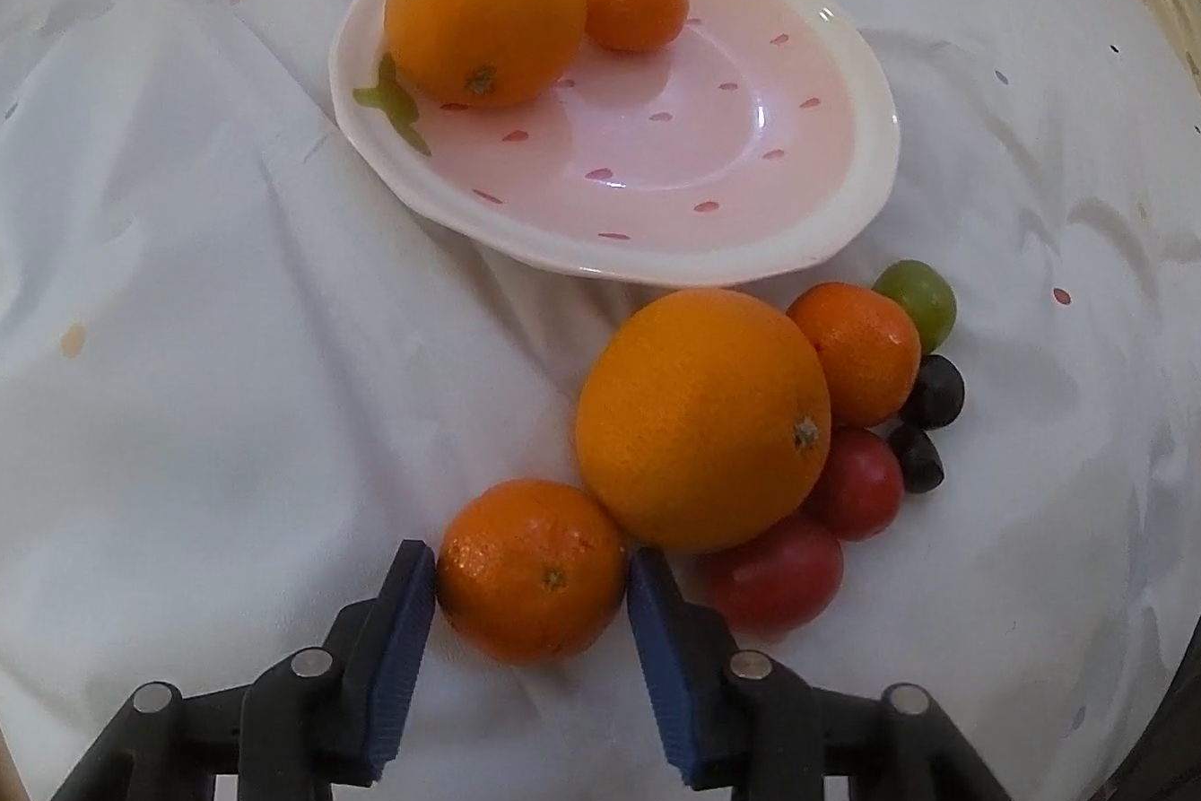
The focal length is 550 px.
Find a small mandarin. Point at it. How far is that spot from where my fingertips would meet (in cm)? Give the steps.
Where the fingertips would meet: at (527, 563), depth ≈ 13.1 cm
Small mandarin: at (533, 571), depth ≈ 10.8 cm
Ahead = object depth - fingertip depth = 10.8 - 13.1 = -2.3 cm
Right of the fingertips ≈ 0.1 cm
Down from the fingertips ≈ -0.4 cm
Distance = √(ahead² + right² + down²) = √((-2.3)² + 0.1² + (-0.4)²) = 2.3 cm
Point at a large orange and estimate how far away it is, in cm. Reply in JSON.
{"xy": [703, 419], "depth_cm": 10.3}
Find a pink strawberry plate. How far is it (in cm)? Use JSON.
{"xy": [706, 141], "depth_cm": 16.9}
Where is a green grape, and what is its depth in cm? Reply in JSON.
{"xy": [917, 302], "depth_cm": 13.7}
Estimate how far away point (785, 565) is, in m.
0.12
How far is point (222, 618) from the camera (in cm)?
11.7
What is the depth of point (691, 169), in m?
0.17
